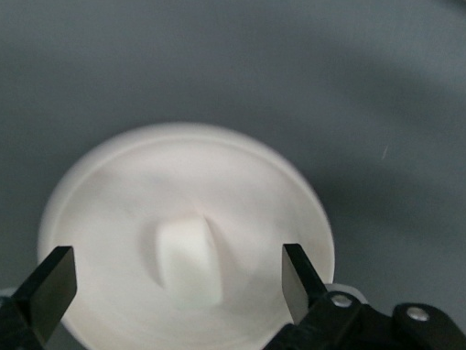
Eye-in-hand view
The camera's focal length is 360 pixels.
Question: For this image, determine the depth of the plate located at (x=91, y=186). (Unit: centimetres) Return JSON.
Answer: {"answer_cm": 25.2}

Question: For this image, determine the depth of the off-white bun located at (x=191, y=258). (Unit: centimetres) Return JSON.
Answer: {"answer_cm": 26.8}

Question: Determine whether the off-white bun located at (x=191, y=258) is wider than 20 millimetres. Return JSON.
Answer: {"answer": true}

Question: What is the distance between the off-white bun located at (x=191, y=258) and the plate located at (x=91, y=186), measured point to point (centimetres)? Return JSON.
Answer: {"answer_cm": 9.3}

